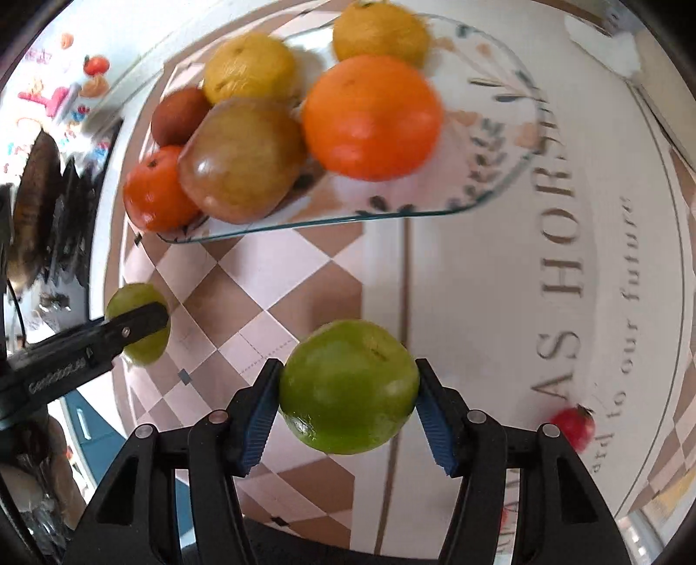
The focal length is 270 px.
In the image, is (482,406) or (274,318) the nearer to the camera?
(482,406)

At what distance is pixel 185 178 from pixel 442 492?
0.22 metres

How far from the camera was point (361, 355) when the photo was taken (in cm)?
8.7

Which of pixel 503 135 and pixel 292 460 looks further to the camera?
pixel 292 460

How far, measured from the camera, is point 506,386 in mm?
117

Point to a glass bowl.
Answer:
(500, 191)

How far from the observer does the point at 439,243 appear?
0.13 metres

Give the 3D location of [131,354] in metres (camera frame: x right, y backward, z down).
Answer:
(-0.135, -0.126, 0.037)

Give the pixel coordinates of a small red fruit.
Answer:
(572, 428)

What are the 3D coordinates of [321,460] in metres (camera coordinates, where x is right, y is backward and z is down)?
(-0.016, -0.148, 0.105)

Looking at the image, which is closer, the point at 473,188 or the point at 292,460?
the point at 473,188

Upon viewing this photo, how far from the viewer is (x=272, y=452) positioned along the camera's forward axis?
0.520ft

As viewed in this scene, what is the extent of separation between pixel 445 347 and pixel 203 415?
185 mm

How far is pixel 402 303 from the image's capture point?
5.26 inches

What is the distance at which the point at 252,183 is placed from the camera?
4.02 inches

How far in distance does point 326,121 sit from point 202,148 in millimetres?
54

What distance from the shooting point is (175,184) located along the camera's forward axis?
0.12 meters

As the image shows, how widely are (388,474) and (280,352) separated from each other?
10.0 cm

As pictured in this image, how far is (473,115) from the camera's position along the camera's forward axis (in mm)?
110
